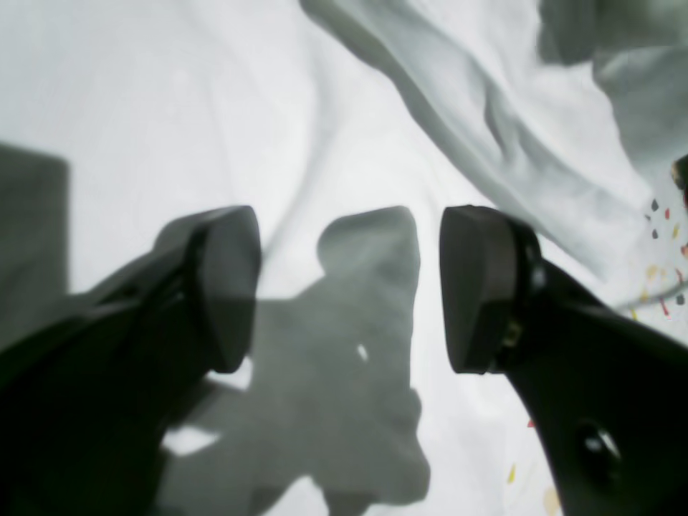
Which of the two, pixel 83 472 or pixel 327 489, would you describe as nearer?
pixel 83 472

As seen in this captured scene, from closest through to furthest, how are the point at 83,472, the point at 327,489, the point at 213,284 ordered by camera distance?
1. the point at 83,472
2. the point at 213,284
3. the point at 327,489

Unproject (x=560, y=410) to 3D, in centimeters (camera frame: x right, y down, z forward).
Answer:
(4.0, 2.8, 6.9)

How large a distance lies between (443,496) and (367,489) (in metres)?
0.03

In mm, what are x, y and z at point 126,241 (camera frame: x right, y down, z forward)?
(-55, -4, 100)

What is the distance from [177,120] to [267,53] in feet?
0.11

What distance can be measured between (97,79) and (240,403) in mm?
92

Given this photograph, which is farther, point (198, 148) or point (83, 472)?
point (198, 148)

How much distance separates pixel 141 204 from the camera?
10.2 cm

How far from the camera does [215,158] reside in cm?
11.0

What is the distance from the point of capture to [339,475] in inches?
4.63

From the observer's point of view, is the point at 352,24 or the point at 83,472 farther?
the point at 352,24

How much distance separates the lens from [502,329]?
7.7 cm

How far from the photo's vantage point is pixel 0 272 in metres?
0.09

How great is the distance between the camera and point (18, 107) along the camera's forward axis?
0.09 m

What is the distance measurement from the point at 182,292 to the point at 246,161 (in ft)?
0.16

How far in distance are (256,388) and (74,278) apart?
5.3 cm

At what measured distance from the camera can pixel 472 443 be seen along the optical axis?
135 mm

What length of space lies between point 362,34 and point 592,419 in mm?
126

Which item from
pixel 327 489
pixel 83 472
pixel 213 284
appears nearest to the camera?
pixel 83 472

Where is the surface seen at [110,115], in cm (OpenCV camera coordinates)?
(-5.9, -3.6, 10.1)

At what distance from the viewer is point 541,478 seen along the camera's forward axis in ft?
0.49

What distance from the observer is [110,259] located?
0.10 meters
